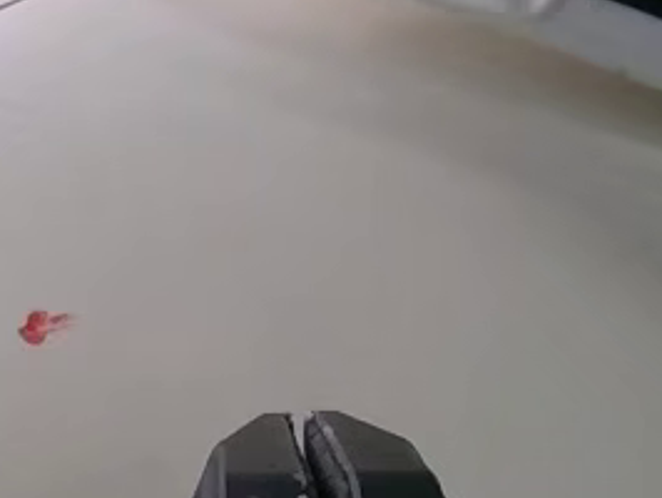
the spot at pixel (344, 466) camera distance: 7.8 cm
the spot at pixel (635, 6) farther than the spot at pixel (257, 444) by: 24.8 cm
direct distance the spot at pixel (257, 444)–the spot at pixel (344, 466): 0.9 cm
estimated 3D distance, the spot at pixel (299, 481) to the spot at pixel (635, 6): 28.7 cm
the spot at pixel (299, 481) camera depth: 7.6 cm
